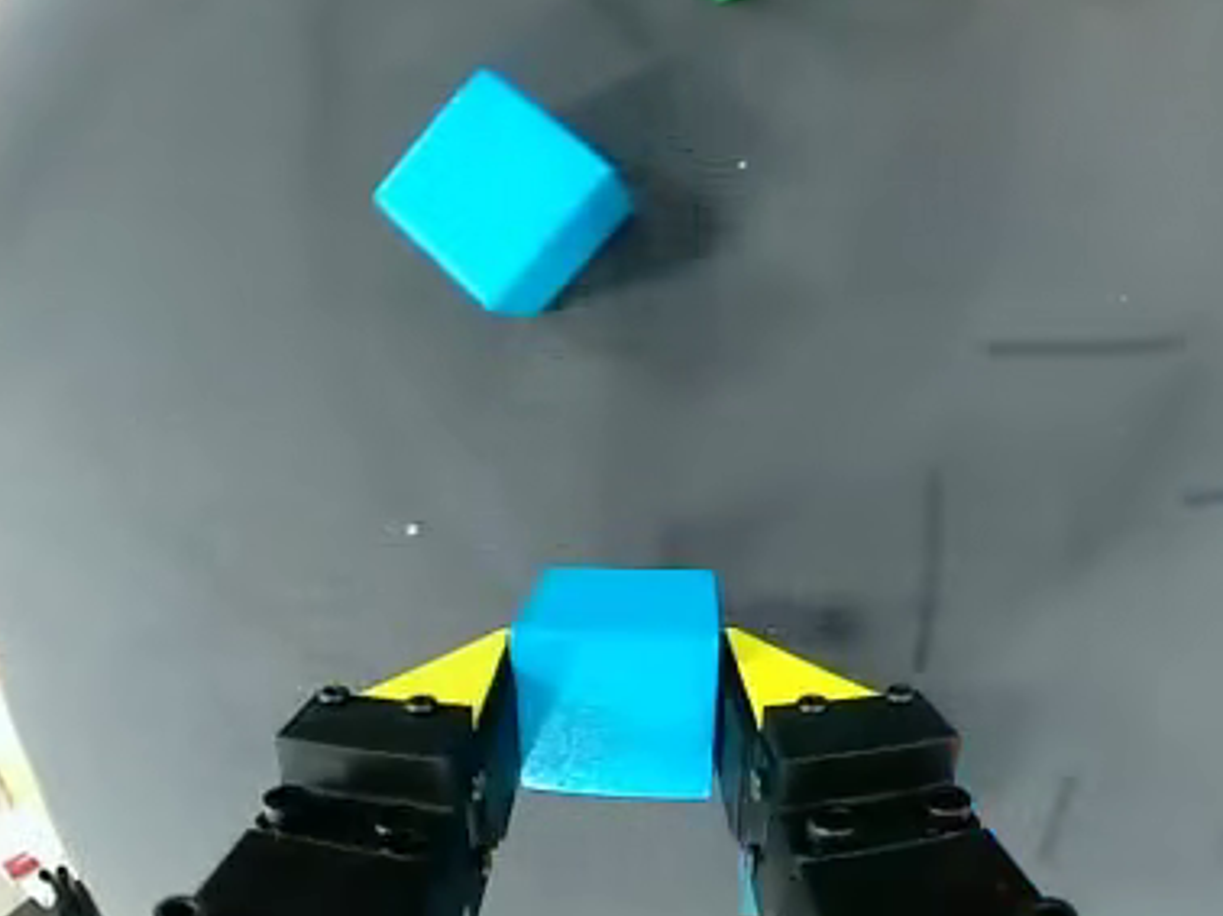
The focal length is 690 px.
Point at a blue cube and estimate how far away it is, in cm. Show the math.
Position in the image: (503, 195)
Edges: (443, 266), (566, 128)
Size in the image = √((566 − 443)² + (266 − 128)²) = 185 px
Real size ≈ 2.9 cm
Depth = focal length × real size ÷ size in the image = 690 × 2.9 ÷ 185 = 10.8 cm
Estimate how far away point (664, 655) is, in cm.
9.0
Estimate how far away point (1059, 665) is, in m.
0.127
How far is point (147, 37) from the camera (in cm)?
14.2
